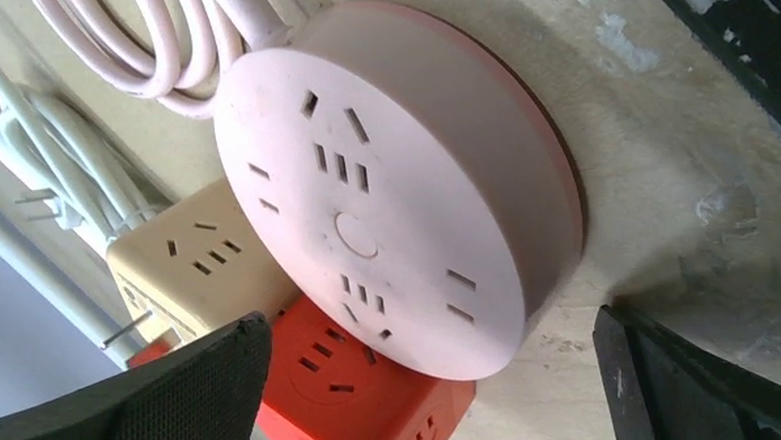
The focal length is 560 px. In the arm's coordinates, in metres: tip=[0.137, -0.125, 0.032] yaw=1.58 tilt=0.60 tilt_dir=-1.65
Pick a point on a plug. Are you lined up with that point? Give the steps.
Plug: pixel (361, 418)
Going straight down, the gripper lands at: (442, 315)
Offset right in the image ~ -0.013 m
Offset up in the image ~ -0.036 m
Image right, in the arm's axes = (cos(yaw), sin(yaw)) = (cos(1.58), sin(1.58)) = (-0.009, 1.000)
Image up, in the arm's axes = (-sin(yaw), cos(yaw)) = (-1.000, -0.009)
Move = offset right * image right + offset up * image up = -0.013 * (-0.009, 1.000) + (-0.036) * (-1.000, -0.009) = (0.036, -0.013) m
Goal = tip + move = (0.137, -0.125) + (0.036, -0.013) = (0.173, -0.138) m
Length of the move = sqrt(0.036**2 + (-0.013)**2) = 0.038 m
Lined up (within 0.02 m)? 0.038 >= 0.02, so no
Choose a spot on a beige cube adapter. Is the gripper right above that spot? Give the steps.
Beige cube adapter: pixel (196, 271)
Going straight down, the gripper lands at: (442, 315)
Offset right in the image ~ -0.084 m
Offset up in the image ~ -0.019 m (measured in the arm's xy plane; from this camera angle, the point appears above the landing spot)
Image right, in the arm's axes = (cos(yaw), sin(yaw)) = (cos(1.58), sin(1.58)) = (-0.009, 1.000)
Image up, in the arm's axes = (-sin(yaw), cos(yaw)) = (-1.000, -0.009)
Move = offset right * image right + offset up * image up = -0.084 * (-0.009, 1.000) + (-0.019) * (-1.000, -0.009) = (0.020, -0.084) m
Goal = tip + move = (0.137, -0.125) + (0.020, -0.084) = (0.157, -0.209) m
Length of the move = sqrt(0.020**2 + (-0.084)**2) = 0.086 m
Lined up (within 0.02 m)? 0.086 >= 0.02, so no
